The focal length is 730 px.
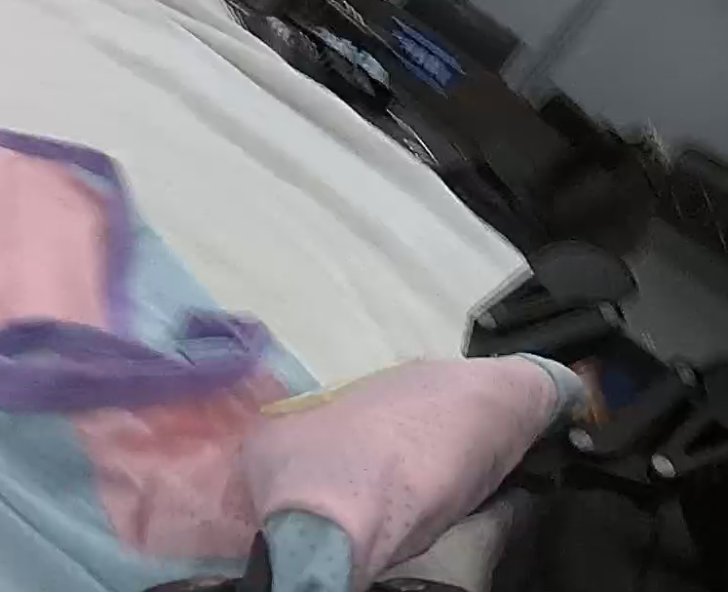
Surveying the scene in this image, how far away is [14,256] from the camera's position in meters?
0.238

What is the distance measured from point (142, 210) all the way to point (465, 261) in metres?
0.361

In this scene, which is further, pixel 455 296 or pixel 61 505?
pixel 455 296

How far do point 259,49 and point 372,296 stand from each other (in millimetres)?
470

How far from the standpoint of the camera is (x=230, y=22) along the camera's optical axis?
766 mm

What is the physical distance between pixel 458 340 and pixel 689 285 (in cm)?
20.5

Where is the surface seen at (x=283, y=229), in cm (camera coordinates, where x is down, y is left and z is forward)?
(-4.0, 4.8, 43.2)

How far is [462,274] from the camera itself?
59.9 cm

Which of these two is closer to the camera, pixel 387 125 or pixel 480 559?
pixel 480 559

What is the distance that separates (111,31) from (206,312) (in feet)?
1.255

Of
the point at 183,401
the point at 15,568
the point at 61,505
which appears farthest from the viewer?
the point at 183,401

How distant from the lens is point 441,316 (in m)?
0.490

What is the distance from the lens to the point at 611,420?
0.768 ft

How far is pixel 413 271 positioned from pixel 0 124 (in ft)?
0.996

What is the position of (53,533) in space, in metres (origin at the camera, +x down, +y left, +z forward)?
(0.055, 0.073, 0.153)

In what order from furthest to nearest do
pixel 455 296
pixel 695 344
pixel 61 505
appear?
1. pixel 455 296
2. pixel 695 344
3. pixel 61 505

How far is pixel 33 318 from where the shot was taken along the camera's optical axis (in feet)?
0.676

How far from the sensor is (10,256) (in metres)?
0.237

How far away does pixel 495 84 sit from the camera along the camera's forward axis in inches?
95.50

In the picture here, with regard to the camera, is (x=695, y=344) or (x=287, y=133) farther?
(x=287, y=133)

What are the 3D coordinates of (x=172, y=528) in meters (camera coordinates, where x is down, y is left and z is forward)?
(0.060, 0.049, 0.178)

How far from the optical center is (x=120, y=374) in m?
0.203
